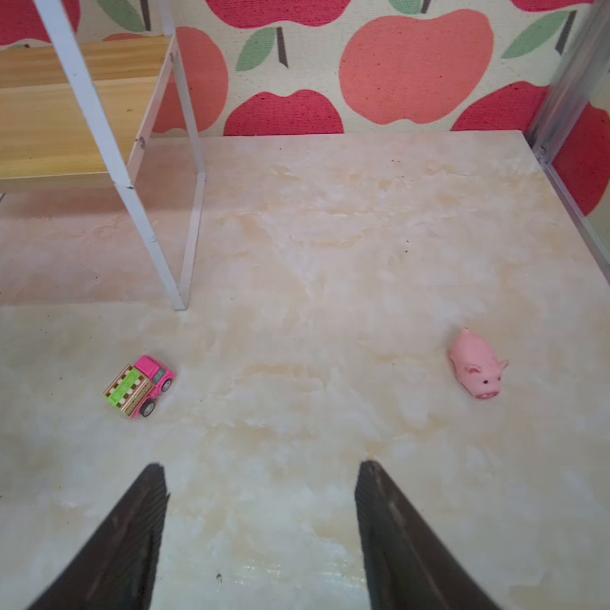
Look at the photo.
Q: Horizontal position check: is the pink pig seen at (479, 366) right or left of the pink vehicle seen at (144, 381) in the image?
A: Right.
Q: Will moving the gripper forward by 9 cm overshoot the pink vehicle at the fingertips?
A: No.
